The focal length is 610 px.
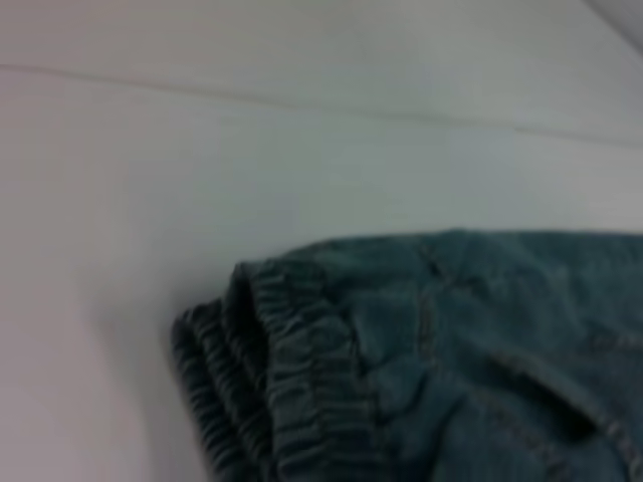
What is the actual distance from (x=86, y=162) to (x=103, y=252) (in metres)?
0.057

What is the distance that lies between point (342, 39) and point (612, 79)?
1.433 feet

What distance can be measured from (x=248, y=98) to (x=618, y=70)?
0.623 m

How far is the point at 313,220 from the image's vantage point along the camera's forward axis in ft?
1.135

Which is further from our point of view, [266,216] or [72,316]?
[266,216]

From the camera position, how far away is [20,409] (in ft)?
0.701

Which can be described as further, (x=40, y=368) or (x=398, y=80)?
(x=398, y=80)

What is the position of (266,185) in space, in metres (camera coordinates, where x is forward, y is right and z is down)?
(0.349, -0.027, -0.034)

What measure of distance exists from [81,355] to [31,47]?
19.7 centimetres

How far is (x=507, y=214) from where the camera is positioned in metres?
0.441

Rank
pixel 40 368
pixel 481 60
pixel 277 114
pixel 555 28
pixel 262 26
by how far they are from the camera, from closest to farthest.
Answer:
pixel 40 368
pixel 277 114
pixel 262 26
pixel 481 60
pixel 555 28

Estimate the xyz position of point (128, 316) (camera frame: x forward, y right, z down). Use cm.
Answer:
(25.5, -7.7, 3.0)

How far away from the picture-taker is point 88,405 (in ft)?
0.737

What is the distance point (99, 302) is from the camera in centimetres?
25.4

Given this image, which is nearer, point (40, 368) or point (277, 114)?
point (40, 368)

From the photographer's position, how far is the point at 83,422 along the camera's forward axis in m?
0.220

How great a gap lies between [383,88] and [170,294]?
289mm

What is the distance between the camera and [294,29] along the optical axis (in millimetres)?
493

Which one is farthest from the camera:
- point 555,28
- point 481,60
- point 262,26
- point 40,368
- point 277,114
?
point 555,28

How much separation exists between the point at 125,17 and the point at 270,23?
0.123m

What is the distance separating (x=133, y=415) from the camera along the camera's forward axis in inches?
9.02

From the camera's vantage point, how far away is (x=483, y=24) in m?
0.706

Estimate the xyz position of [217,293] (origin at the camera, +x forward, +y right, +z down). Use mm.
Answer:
(283, -45, 23)
